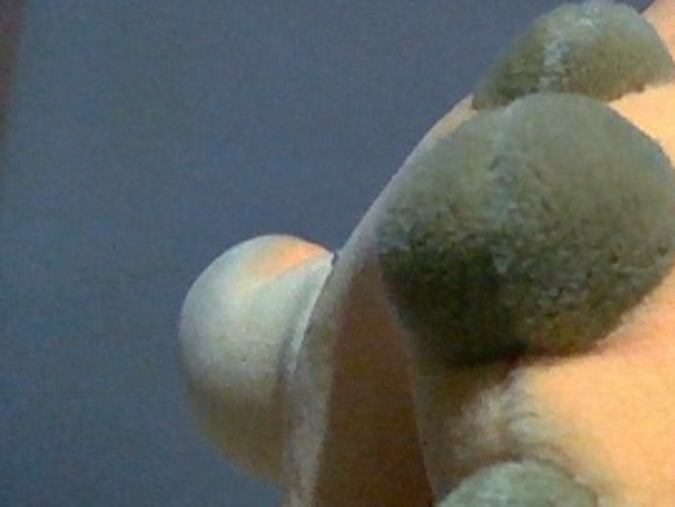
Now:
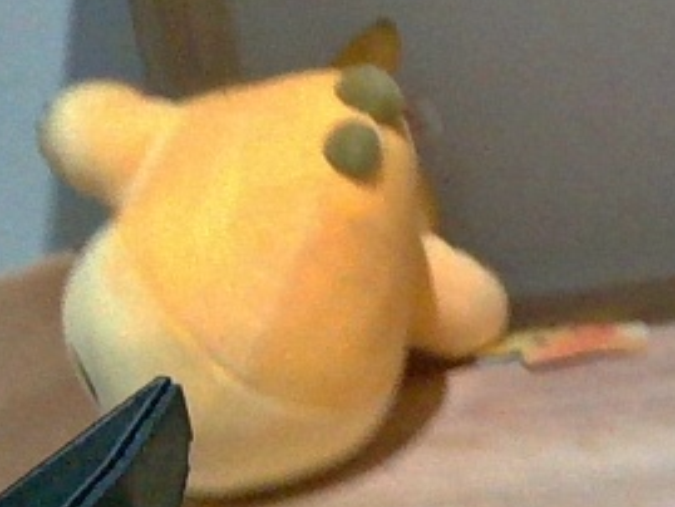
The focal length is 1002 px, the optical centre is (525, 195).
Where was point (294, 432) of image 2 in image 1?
out of view
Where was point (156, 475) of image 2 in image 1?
on the gripper
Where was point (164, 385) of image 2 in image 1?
on the gripper
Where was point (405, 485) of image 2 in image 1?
out of view
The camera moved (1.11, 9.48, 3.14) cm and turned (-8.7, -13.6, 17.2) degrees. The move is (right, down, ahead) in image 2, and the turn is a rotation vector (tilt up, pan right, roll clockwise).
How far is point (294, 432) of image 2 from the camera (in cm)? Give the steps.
In image 1: out of view, so can't triangulate
Estimated depth: about 27.8 cm
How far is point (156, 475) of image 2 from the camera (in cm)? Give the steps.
In image 1: it moves with the camera, so can't triangulate
Estimated depth: about 9.3 cm
